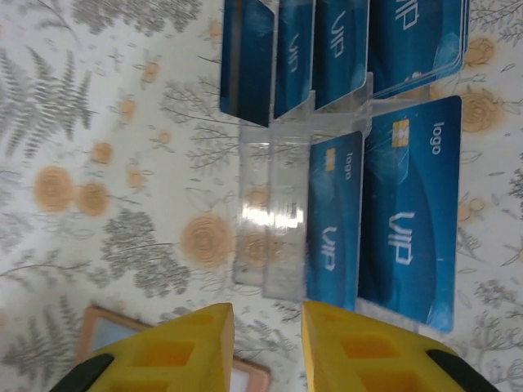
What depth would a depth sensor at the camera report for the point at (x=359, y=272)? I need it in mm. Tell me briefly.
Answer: Close to 150 mm.
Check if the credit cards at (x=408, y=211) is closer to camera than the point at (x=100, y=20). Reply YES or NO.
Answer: YES
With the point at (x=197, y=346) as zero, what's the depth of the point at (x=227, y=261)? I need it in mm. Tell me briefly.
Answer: 175 mm more distance.
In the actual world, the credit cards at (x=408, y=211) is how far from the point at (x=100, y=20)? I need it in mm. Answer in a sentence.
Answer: The distance is about 287 mm.
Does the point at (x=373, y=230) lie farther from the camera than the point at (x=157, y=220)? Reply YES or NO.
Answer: NO
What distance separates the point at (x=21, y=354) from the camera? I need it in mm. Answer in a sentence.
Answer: It's 279 mm away.
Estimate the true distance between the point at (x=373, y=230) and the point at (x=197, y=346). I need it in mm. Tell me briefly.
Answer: About 101 mm apart.
